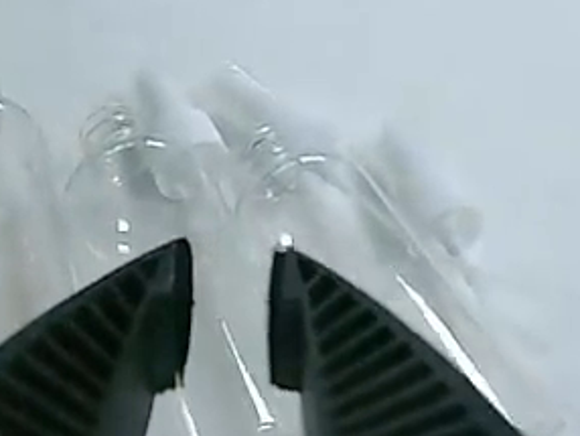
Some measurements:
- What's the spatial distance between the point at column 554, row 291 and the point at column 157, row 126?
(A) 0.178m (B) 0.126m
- (B) 0.126m
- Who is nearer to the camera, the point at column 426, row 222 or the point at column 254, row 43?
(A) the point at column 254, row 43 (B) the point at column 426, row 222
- (B) the point at column 426, row 222
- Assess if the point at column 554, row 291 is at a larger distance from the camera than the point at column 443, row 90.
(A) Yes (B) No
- (B) No
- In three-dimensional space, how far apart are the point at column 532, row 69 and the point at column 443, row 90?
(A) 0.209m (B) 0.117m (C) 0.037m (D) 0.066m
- (C) 0.037m
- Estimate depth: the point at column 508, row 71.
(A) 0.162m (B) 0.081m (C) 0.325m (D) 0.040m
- (C) 0.325m
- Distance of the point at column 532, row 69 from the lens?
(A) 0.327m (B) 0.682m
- (A) 0.327m
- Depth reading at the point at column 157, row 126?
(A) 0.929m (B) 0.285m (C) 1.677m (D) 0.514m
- (B) 0.285m
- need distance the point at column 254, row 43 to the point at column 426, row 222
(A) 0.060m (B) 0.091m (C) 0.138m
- (B) 0.091m
